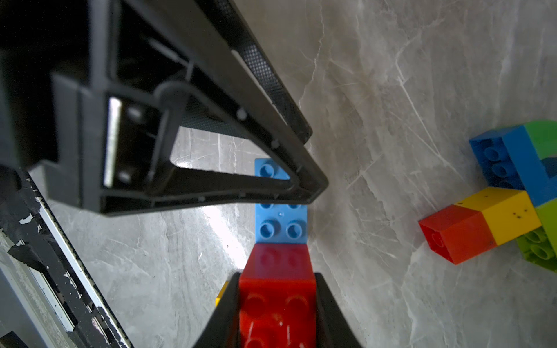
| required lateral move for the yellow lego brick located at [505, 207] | right |
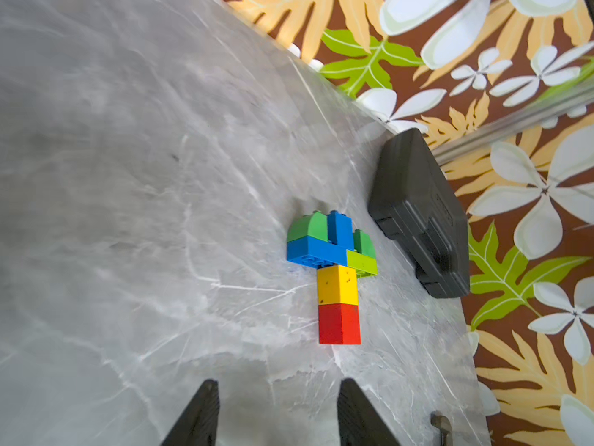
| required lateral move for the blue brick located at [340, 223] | right |
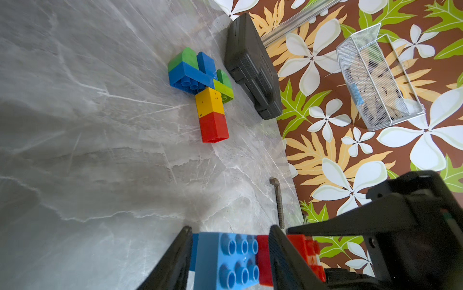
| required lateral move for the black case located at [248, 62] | right |
